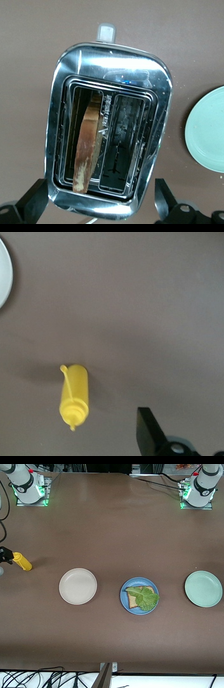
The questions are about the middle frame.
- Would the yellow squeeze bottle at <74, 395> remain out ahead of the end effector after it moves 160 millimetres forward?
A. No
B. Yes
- B
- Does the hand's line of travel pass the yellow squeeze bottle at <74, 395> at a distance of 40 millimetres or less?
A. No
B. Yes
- A
